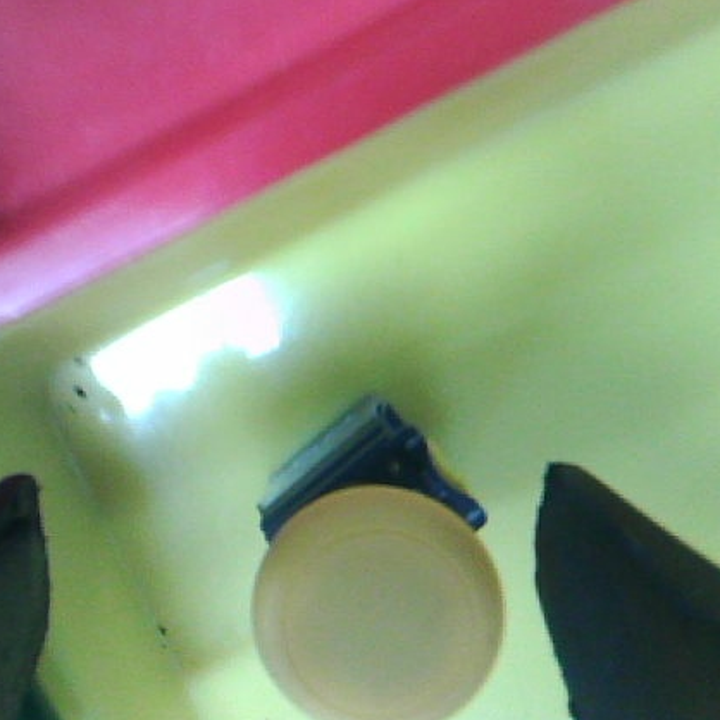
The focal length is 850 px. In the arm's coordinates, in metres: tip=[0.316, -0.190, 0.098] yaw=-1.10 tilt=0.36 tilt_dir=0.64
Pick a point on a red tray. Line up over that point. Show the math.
Red tray: at (88, 66)
Where the gripper would land: (314, 512)
Error right in the image ≈ -0.053 m
Error up in the image ≈ 0.089 m
Image right, in the arm's axes = (cos(yaw), sin(yaw)) = (cos(-1.10), sin(-1.10)) = (0.454, -0.891)
Image up, in the arm's axes = (-sin(yaw), cos(yaw)) = (0.891, 0.454)
Move = error right × image right + error up × image up = -0.053 × (0.454, -0.891) + 0.089 × (0.891, 0.454) = (0.055, 0.088) m
New position = tip + move = (0.316, -0.190) + (0.055, 0.088) = (0.371, -0.102) m
Length of the move = √(0.055² + 0.088²) = 0.104 m
Already lined up (within 0.02 m)? 0.104 ≥ 0.02, so no
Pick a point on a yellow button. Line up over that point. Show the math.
Yellow button: at (378, 608)
Where the gripper would land: (314, 512)
Error right in the image ≈ 0.009 m
Error up in the image ≈ -0.015 m
Image right, in the arm's axes = (cos(yaw), sin(yaw)) = (cos(-1.10), sin(-1.10)) = (0.454, -0.891)
Image up, in the arm's axes = (-sin(yaw), cos(yaw)) = (0.891, 0.454)
Move = error right × image right + error up × image up = 0.009 × (0.454, -0.891) + (-0.015) × (0.891, 0.454) = (-0.009, -0.015) m
New position = tip + move = (0.316, -0.190) + (-0.009, -0.015) = (0.307, -0.205) m
Length of the move = √((-0.009)² + (-0.015)²) = 0.017 m
Already lined up (within 0.02 m)? 0.017 < 0.02, so yes
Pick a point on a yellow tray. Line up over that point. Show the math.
Yellow tray: at (638, 255)
Where the gripper would land: (314, 512)
Error right in the image ≈ 0.072 m
Error up in the image ≈ 0.041 m
Image right, in the arm's axes = (cos(yaw), sin(yaw)) = (cos(-1.10), sin(-1.10)) = (0.454, -0.891)
Image up, in the arm's axes = (-sin(yaw), cos(yaw)) = (0.891, 0.454)
Move = error right × image right + error up × image up = 0.072 × (0.454, -0.891) + 0.041 × (0.891, 0.454) = (0.069, -0.046) m
New position = tip + move = (0.316, -0.190) + (0.069, -0.046) = (0.385, -0.236) m
Length of the move = √(0.069² + (-0.046)²) = 0.083 m
Already lined up (within 0.02 m)? 0.083 ≥ 0.02, so no
